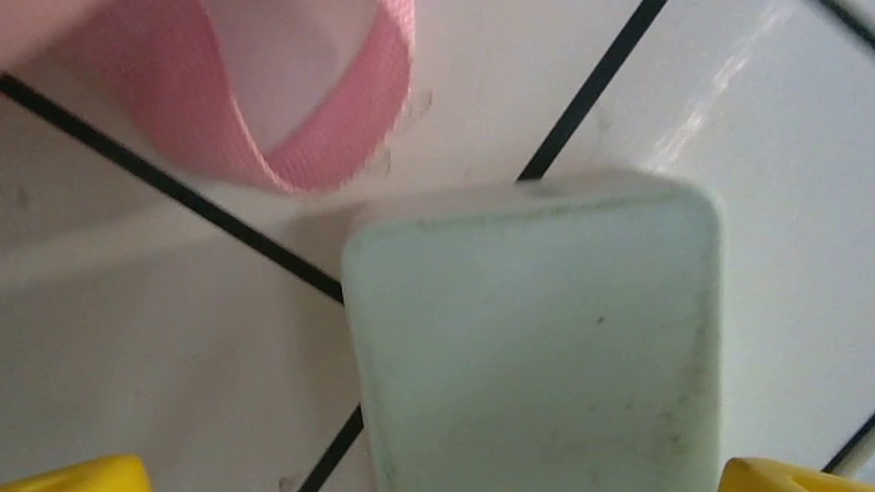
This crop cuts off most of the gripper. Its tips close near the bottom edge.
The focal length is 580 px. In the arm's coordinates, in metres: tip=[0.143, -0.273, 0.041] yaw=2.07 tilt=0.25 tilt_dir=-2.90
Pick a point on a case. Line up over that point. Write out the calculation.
Case: pixel (543, 373)
Spot straight below the gripper: (428, 456)
Error right in the picture ≈ 0.020 m
Error up in the picture ≈ 0.015 m
Picture right, in the arm's axes = (cos(yaw), sin(yaw)) = (cos(2.07), sin(2.07)) = (-0.479, 0.878)
Picture up, in the arm's axes = (-sin(yaw), cos(yaw)) = (-0.878, -0.479)
Move = error right * picture right + error up * picture up = 0.020 * (-0.479, 0.878) + 0.015 * (-0.878, -0.479) = (-0.023, 0.010) m
Target = tip + move = (0.143, -0.273) + (-0.023, 0.010) = (0.120, -0.263) m
Length of the move = sqrt((-0.023)^2 + 0.010^2) = 0.025 m
Lined up already (within 0.02 m)? 0.025 >= 0.02, so no
